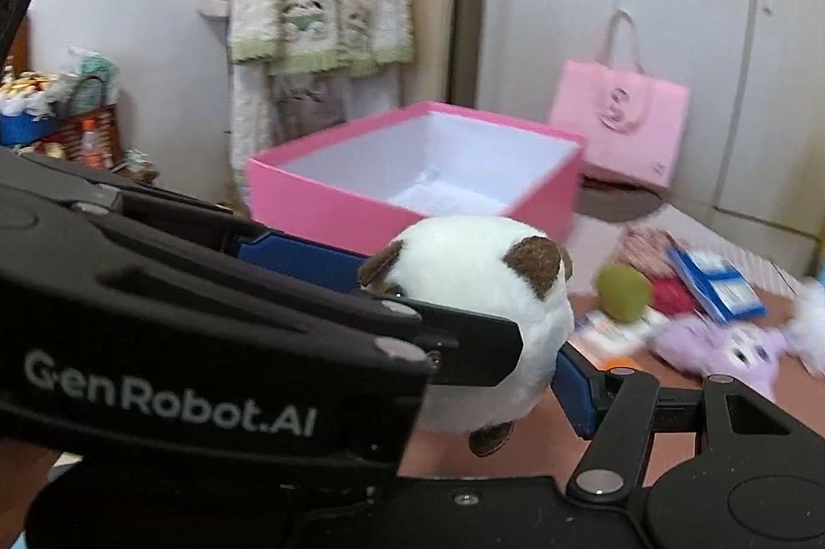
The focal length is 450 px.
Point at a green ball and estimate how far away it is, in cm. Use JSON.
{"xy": [625, 291], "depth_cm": 32.7}
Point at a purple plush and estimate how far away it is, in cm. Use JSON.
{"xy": [702, 348], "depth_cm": 30.0}
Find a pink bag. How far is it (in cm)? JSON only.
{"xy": [632, 116], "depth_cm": 97.2}
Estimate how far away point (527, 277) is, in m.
0.132
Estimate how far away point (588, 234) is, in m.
0.513
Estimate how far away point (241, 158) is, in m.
1.089
